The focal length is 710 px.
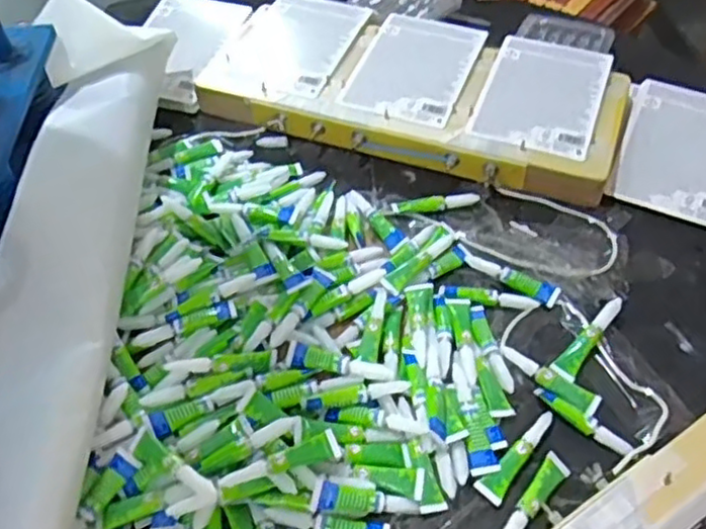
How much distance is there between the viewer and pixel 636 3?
1174 millimetres

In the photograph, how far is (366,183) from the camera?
2.261 feet

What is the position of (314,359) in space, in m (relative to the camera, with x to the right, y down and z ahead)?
(-0.029, 0.071, 0.532)

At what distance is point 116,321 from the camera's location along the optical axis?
54.7 cm

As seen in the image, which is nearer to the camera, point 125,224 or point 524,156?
point 125,224

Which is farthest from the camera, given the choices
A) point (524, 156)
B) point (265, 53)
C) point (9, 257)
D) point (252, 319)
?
point (265, 53)

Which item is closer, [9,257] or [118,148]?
[9,257]

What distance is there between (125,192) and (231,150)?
15.6 centimetres

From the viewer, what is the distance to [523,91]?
71.1 cm

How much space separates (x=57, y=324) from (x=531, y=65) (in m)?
0.53

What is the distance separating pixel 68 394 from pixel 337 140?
36.5 centimetres

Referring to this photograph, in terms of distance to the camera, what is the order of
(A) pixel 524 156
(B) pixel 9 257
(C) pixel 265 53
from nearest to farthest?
1. (B) pixel 9 257
2. (A) pixel 524 156
3. (C) pixel 265 53

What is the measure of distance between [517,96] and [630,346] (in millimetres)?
277

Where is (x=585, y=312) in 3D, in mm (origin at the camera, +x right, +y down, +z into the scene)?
(192, 39, 586)

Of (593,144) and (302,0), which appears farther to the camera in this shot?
(302,0)

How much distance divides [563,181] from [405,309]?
0.20 metres

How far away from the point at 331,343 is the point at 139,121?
28.1 centimetres

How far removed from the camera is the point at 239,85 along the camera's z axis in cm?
73.4

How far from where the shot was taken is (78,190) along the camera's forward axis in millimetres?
532

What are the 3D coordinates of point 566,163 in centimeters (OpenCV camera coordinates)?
(19.7, -9.3, 64.9)

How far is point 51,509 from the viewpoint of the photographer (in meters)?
0.43

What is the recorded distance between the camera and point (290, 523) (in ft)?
1.55

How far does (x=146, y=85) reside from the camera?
2.245 feet
